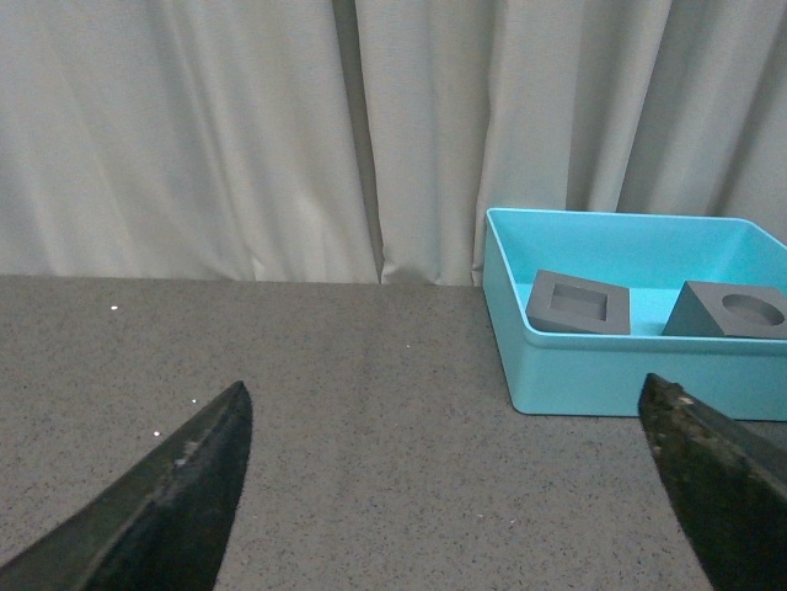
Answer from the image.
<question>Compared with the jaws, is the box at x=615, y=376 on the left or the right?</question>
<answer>Right.</answer>
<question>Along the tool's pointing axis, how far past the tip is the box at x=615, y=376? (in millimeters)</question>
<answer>249 millimeters.</answer>
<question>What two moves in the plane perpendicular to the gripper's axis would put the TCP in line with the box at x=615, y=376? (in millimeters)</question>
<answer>179 millimeters to the right, then 195 millimeters down.</answer>
